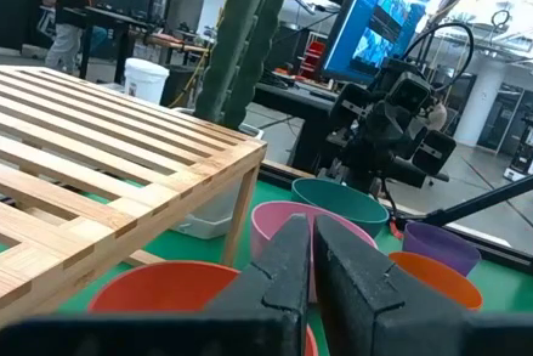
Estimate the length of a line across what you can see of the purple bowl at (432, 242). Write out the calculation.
Physical size ≈ 11.9 cm
Edges: (405, 232), (477, 262)
Size in the image = √((477 − 405)² + (262 − 232)²) = 78 px
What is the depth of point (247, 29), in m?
0.48
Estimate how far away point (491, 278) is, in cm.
65.9
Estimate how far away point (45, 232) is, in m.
0.15
